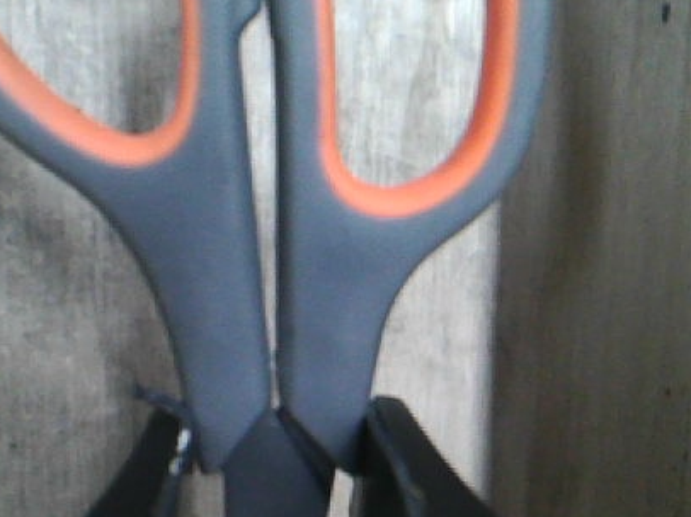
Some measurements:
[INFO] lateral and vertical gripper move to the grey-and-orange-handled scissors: left by 0.5 inches / up by 1.6 inches
